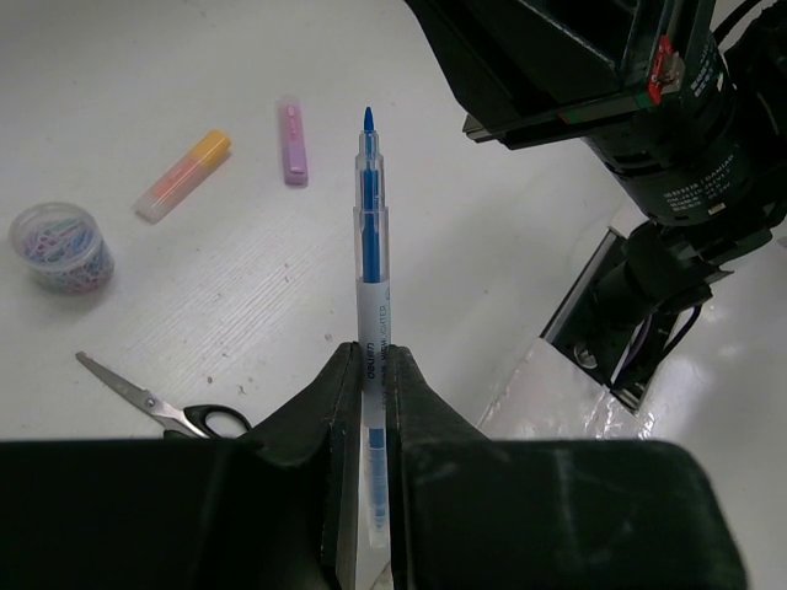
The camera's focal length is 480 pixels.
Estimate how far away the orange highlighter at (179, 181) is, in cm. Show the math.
Real span ~ 11.7 cm
Opposite edges: (142, 216), (227, 136)
Span in pixels = sqrt((227 - 142)**2 + (216 - 136)**2) = 117 px
Distance = focal length * real span / span in pixels = 480 * 11.7 / 117 = 48.0 cm
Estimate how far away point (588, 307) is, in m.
0.535
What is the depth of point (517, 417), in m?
0.462
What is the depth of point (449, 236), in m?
0.533
